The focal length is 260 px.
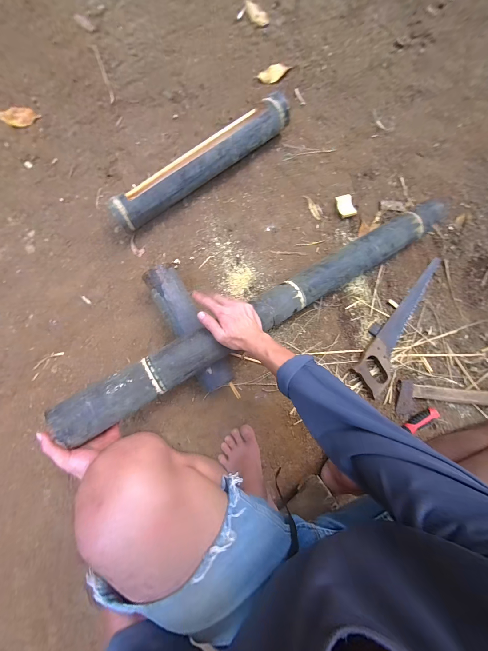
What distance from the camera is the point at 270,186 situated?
0.694 metres

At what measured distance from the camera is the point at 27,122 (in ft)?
2.123

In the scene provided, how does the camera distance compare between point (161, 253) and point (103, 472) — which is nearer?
point (103, 472)

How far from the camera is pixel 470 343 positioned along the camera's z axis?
2.290 feet

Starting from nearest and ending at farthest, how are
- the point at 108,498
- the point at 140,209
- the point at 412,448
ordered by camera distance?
1. the point at 108,498
2. the point at 412,448
3. the point at 140,209

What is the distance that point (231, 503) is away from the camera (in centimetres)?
31.5

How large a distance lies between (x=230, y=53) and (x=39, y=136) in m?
0.551

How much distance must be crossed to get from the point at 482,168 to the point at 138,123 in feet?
3.208

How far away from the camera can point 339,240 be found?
709 mm

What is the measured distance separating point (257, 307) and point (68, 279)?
481 millimetres

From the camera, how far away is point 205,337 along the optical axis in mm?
520

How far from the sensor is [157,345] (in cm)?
65.8

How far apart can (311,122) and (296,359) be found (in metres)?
0.680

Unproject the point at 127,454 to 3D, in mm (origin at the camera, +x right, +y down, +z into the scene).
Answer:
(-118, 131, 260)

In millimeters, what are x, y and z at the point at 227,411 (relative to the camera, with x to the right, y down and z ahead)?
(-43, 223, 663)

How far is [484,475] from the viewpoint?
0.342 m

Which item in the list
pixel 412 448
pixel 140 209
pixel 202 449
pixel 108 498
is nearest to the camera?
pixel 108 498

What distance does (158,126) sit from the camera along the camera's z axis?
2.213 feet

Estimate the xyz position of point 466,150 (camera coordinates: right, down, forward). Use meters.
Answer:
(0.647, -0.510, 0.745)

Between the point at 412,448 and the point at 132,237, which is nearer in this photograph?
the point at 412,448

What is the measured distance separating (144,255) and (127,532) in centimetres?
58.6

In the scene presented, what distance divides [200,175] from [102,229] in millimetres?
286
